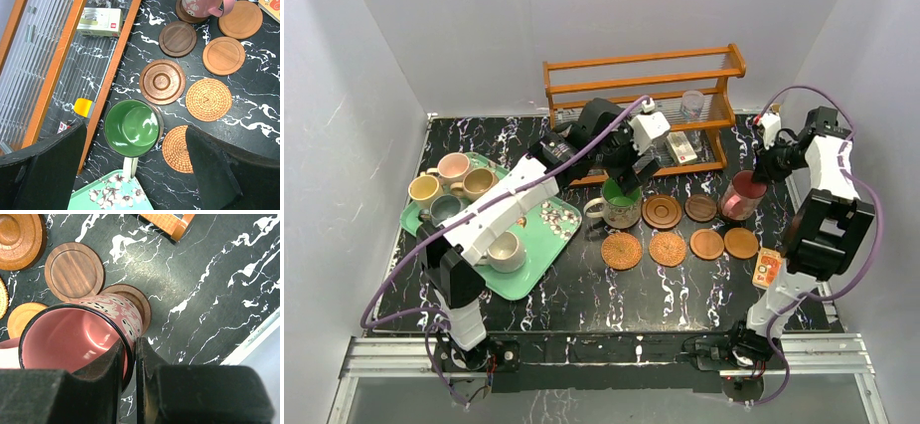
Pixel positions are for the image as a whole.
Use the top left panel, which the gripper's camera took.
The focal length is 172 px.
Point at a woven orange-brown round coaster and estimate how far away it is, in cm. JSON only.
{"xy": [175, 148], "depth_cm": 38.9}
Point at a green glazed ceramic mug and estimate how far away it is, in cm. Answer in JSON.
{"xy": [132, 124], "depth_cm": 40.1}
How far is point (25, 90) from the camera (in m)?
0.312
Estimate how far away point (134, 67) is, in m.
0.431
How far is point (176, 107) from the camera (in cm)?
40.2
